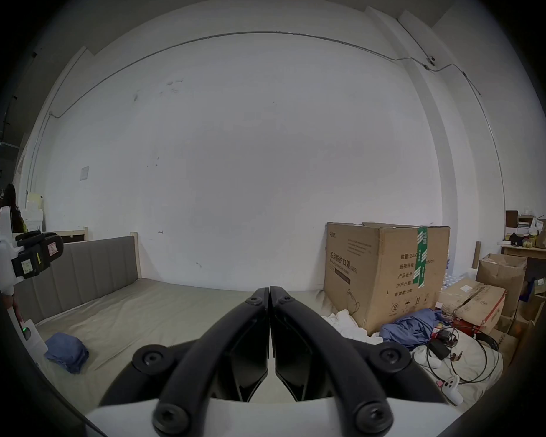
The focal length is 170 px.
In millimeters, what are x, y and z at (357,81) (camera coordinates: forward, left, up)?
(1131, -831, 1331)

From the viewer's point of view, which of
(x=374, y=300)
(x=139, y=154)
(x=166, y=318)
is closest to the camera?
(x=374, y=300)

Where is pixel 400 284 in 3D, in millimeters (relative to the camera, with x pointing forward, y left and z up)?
(535, -532, -279)

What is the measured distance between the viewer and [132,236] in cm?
103.3

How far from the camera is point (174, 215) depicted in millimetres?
1120

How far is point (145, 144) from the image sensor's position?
1107 mm

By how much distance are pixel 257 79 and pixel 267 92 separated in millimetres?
182

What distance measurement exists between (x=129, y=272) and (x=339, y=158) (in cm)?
183.8

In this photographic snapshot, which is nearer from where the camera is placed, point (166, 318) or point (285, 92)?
point (166, 318)

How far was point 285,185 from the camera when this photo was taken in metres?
1.135

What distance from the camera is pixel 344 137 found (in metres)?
1.138

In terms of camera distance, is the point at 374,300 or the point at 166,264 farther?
the point at 166,264

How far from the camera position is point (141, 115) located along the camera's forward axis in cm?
110.1

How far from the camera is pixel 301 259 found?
1.142m

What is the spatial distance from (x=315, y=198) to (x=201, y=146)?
36.41 inches

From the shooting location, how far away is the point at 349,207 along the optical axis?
3.758 feet

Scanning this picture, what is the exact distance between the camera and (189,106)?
1116 mm

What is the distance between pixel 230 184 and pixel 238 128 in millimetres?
443

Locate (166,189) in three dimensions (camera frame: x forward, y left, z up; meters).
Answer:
(1.117, 0.819, 0.222)

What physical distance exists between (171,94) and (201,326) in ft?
6.095

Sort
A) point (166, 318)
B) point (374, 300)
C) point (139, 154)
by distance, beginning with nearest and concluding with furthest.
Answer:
point (374, 300)
point (166, 318)
point (139, 154)

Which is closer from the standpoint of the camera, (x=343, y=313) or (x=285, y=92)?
(x=343, y=313)

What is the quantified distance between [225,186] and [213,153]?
0.891 ft
